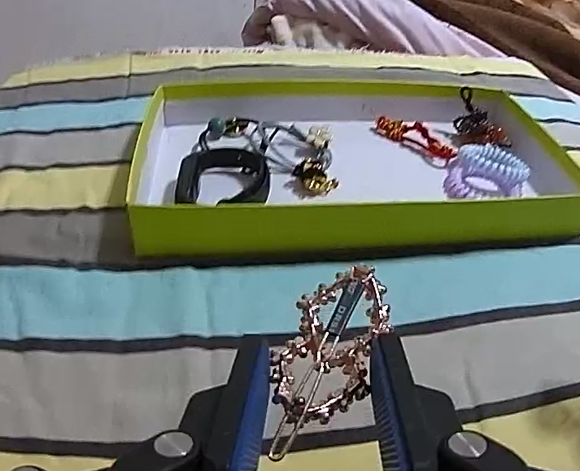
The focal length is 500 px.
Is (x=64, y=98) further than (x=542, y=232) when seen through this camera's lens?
Yes

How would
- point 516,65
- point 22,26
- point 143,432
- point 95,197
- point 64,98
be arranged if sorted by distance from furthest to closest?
1. point 22,26
2. point 516,65
3. point 64,98
4. point 95,197
5. point 143,432

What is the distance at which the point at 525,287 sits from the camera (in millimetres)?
252

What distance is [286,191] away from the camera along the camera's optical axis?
0.993ft

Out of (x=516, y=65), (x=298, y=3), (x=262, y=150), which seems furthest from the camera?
(x=298, y=3)

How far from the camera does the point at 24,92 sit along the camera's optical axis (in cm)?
41.2

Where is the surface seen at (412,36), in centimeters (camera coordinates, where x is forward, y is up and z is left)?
(63.8, 27.5, -16.7)

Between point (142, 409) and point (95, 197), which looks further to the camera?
point (95, 197)

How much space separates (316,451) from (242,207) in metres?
0.119

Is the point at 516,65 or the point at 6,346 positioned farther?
the point at 516,65

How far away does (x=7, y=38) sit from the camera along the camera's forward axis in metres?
1.035

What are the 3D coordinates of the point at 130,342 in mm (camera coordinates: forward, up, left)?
(216, -49, 73)

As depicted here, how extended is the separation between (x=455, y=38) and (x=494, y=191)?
396 mm

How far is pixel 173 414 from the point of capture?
0.626 ft

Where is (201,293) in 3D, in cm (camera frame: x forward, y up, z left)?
(24.1, -2.8, 4.3)

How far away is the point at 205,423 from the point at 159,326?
14.3 centimetres

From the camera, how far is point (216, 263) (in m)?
0.257

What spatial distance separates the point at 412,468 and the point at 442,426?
13 millimetres

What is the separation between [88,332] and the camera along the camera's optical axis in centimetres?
21.8

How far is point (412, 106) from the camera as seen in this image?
1.247 feet

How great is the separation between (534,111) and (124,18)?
1.136m

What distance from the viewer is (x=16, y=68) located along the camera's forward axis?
1092mm

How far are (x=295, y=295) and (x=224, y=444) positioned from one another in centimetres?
16.4
